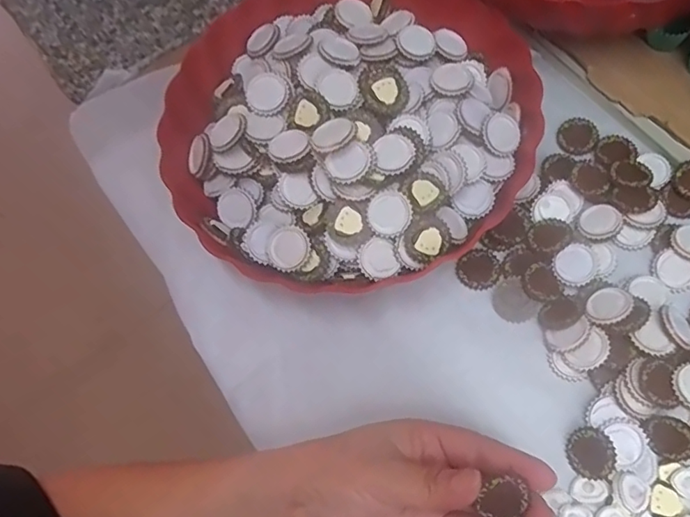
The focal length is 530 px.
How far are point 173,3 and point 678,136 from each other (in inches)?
16.07

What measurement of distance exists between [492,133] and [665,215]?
0.123 metres

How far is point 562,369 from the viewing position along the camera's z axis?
1.004ft

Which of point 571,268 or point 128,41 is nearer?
point 571,268

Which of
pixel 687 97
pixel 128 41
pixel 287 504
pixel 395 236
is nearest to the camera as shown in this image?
pixel 287 504

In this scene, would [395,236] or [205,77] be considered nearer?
[395,236]

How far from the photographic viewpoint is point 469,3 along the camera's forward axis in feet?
1.235

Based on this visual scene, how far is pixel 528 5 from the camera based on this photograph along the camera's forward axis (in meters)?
0.336

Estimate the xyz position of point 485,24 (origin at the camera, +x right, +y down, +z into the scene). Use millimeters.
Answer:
(99, -162, 373)

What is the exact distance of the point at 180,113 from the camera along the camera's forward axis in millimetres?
386

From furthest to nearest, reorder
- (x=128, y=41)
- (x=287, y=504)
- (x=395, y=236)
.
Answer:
(x=128, y=41) > (x=395, y=236) > (x=287, y=504)

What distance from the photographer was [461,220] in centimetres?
33.9

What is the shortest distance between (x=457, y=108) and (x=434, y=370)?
0.556 feet

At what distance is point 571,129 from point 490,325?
156 mm

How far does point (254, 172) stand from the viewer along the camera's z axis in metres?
0.368

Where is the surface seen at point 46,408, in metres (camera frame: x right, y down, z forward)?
(-0.659, 0.342, 1.278)

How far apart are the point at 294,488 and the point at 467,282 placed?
16.1cm

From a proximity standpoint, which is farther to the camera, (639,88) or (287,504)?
(639,88)

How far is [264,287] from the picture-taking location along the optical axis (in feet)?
1.103

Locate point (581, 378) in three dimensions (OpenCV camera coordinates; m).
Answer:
(0.143, 0.072, 0.301)

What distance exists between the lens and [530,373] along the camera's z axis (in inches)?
12.34

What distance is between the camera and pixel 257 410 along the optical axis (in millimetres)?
346

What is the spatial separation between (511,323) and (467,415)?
64 millimetres
